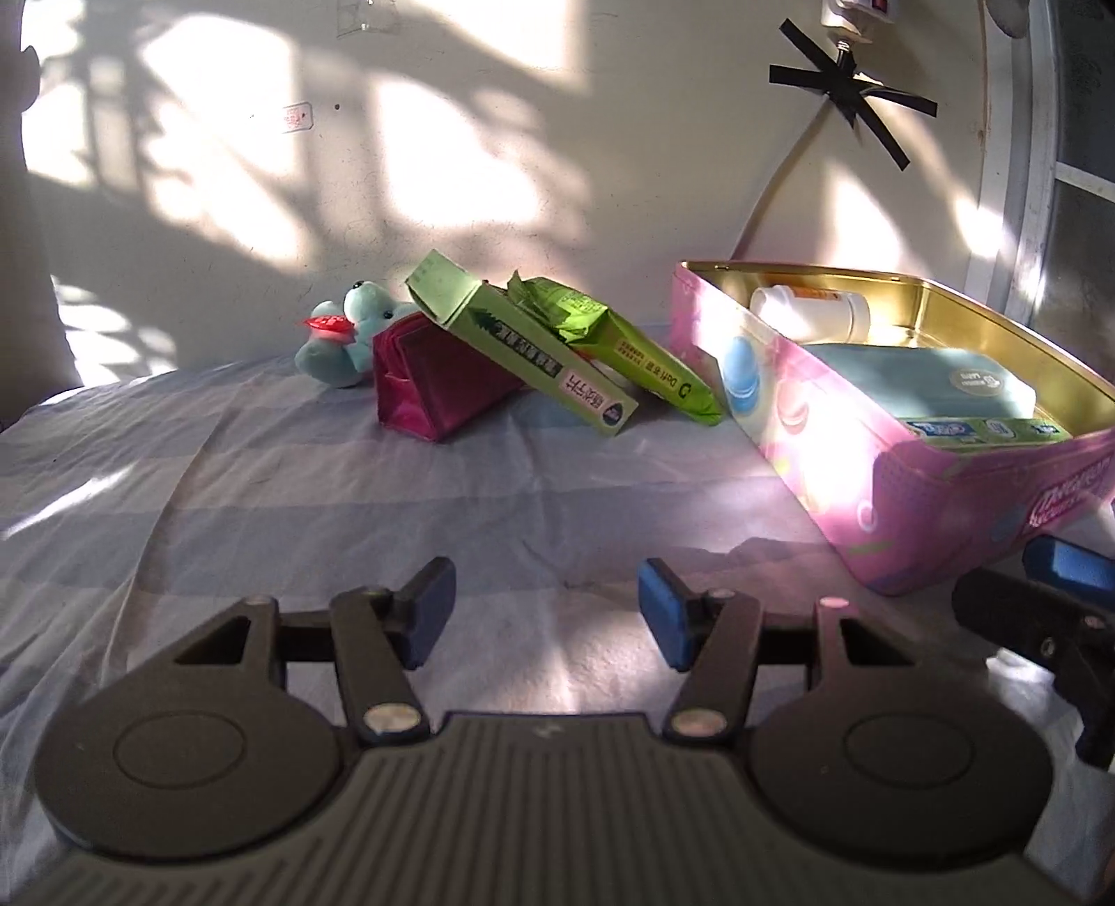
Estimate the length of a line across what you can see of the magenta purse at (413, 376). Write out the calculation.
Real size ≈ 7.1 cm
Opposite edges: (373, 349), (474, 417)
Size in pixels = √((474 - 373)² + (417 - 349)²) = 122 px
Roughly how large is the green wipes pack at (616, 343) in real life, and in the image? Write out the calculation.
Real size ≈ 14.0 cm
Opposite edges: (508, 281), (715, 400)
Size in pixels = √((715 - 508)² + (400 - 281)²) = 239 px
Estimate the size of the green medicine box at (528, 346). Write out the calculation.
Real size ≈ 14.4 cm
Opposite edges: (415, 270), (630, 414)
Size in pixels = √((630 - 415)² + (414 - 270)²) = 259 px
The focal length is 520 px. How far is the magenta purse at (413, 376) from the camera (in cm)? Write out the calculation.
Depth = focal length × real size / size in pixels = 520 × 7.1 / 122 = 30.3 cm
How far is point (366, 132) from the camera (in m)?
0.353
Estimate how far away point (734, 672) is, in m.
0.071
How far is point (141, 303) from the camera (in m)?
0.391
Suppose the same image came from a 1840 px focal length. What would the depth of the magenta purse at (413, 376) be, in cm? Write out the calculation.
Depth = focal length × real size / size in pixels = 1840 × 7.1 / 122 = 107.1 cm
